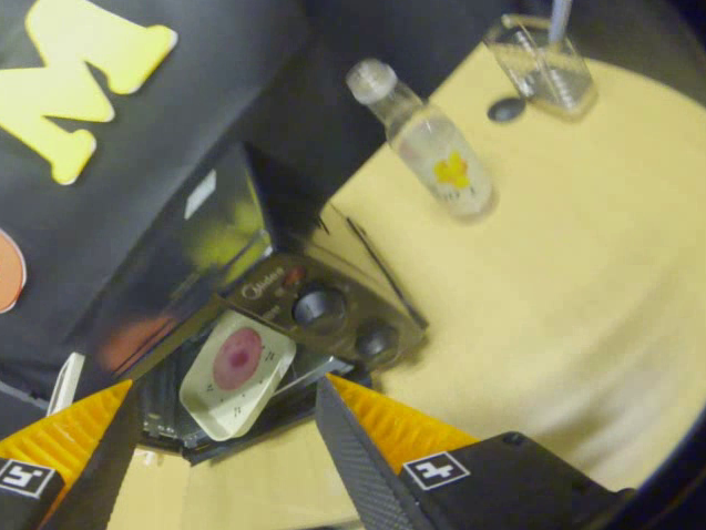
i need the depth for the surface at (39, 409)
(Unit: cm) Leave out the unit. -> 48
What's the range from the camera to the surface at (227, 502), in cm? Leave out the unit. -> 27
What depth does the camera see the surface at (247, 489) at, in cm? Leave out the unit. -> 28
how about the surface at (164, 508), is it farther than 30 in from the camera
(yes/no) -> No
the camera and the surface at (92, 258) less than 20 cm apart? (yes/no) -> No
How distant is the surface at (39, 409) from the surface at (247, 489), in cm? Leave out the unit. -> 61
